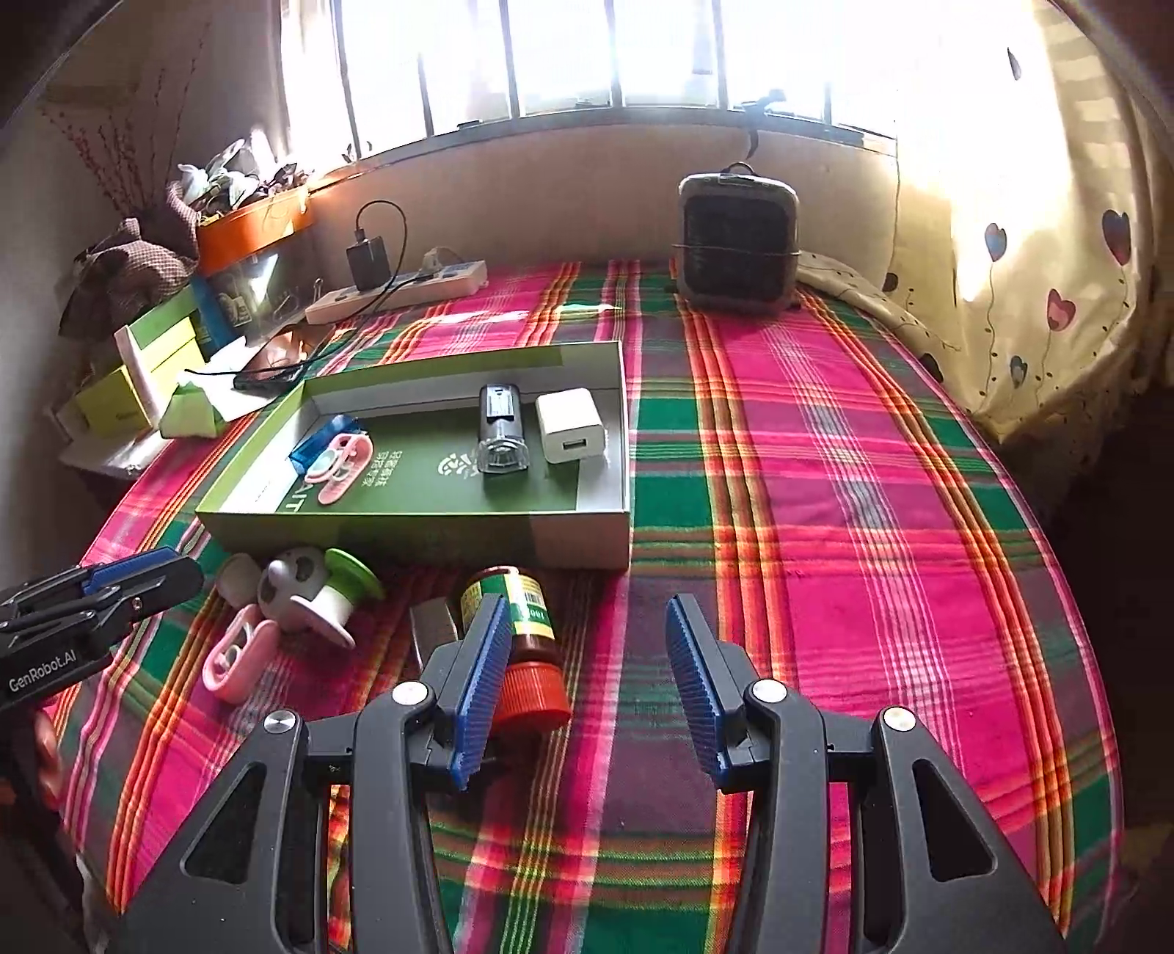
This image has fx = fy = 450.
Question: Flicking between left and right images of a stereo camera here, which would appear to jump less: the pink hook or the white charger?
A) the white charger
B) the pink hook
Answer: A) the white charger

Question: Cutting the print down the middle and keeping only the left piece, would you still have most of the green-and-white spool?
A) no
B) yes
Answer: B) yes

Question: Turning the image 90 degrees counterclockwise, in which half would the green-and-white spool land, top or bottom?
A) bottom
B) top
Answer: A) bottom

Question: If someone meant to list the black torch and the pink hook from right to left but mistakenly went left to right, which would they name first, the black torch or the pink hook?
A) the black torch
B) the pink hook
Answer: B) the pink hook

Question: In a mirror-image copy of this photo, is the pink hook to the right or left of the black torch?
A) left
B) right
Answer: B) right

Question: If the white charger were picked up and set down right beside the pink hook, would it have moved mostly away from the camera or toward the camera?
A) toward the camera
B) away from the camera
Answer: A) toward the camera

